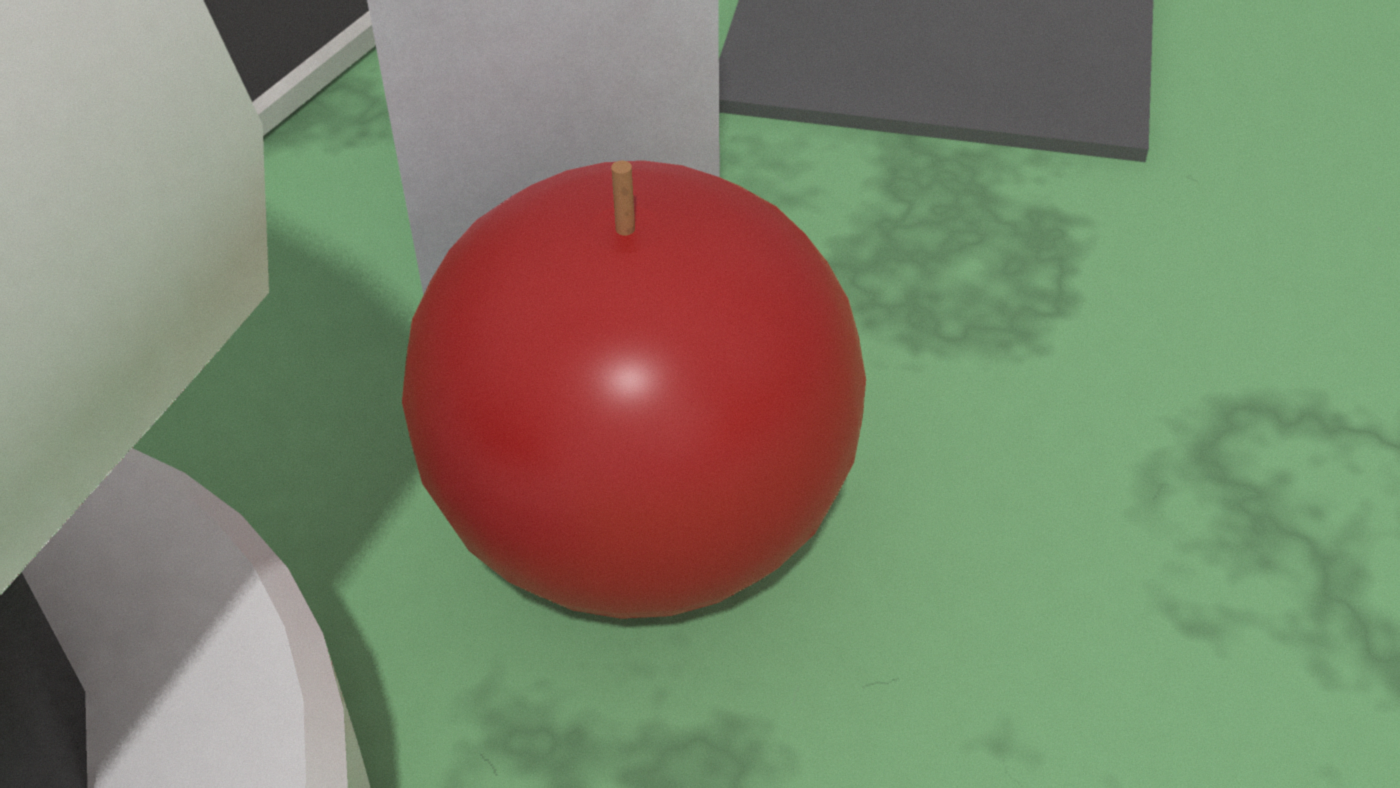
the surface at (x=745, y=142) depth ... 12.4 in.
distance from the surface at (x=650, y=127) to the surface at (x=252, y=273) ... 4.3 in.
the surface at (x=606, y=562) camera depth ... 8.1 in.
